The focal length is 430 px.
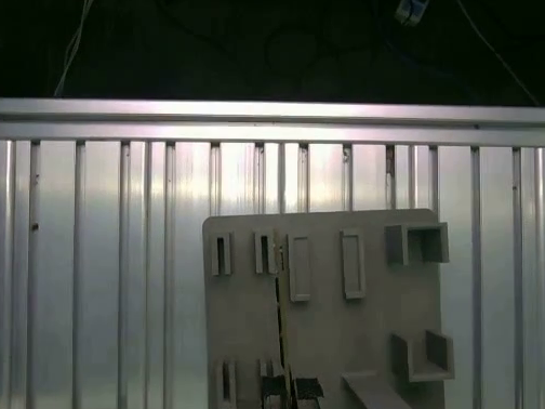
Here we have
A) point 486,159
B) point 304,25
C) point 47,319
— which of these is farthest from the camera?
point 304,25

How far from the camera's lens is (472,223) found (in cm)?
39.6

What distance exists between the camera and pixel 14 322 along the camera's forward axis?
35.9 cm

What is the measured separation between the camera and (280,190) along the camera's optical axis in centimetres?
38.9

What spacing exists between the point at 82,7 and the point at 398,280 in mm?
1248

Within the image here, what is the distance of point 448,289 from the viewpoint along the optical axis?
0.388 meters

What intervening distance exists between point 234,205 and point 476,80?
1161 mm

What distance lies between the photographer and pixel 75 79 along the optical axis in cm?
121.0

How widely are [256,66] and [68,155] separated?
3.095ft

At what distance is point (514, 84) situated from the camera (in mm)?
1295

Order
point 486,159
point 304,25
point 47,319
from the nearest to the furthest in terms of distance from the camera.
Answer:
point 47,319, point 486,159, point 304,25

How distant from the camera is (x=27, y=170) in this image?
0.375m

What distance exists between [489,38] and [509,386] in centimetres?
120.7

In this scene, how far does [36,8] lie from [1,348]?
119.3cm

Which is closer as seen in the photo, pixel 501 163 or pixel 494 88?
pixel 501 163

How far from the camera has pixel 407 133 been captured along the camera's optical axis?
400 mm

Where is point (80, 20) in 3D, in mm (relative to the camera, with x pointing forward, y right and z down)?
(1231, -547, -525)

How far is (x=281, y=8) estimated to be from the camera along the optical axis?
1265mm

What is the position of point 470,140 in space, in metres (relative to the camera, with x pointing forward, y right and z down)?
(0.403, 0.183, -0.059)

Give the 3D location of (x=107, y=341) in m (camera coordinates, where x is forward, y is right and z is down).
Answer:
(0.364, -0.144, 0.120)

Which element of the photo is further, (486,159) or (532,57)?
(532,57)

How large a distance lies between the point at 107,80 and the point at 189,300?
1027 mm
